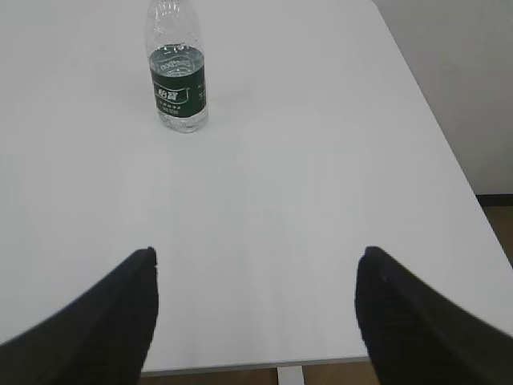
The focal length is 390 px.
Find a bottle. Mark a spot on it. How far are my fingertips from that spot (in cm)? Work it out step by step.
Where the fingertips would meet: at (254, 260), depth ≈ 12.1 cm
Bottle: at (178, 67), depth ≈ 40.4 cm
Forward = object depth − fingertip depth = 40.4 − 12.1 = 28.3 cm
Right of the fingertips ≈ -8.1 cm
Down from the fingertips ≈ -13.9 cm
Straight-line distance = √(forward² + right² + down²) = √(28.3² + (-8.1)² + (-13.9)²) = 32.6 cm
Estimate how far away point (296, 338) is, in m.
0.326
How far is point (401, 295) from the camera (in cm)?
8.8
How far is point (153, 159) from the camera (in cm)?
43.9
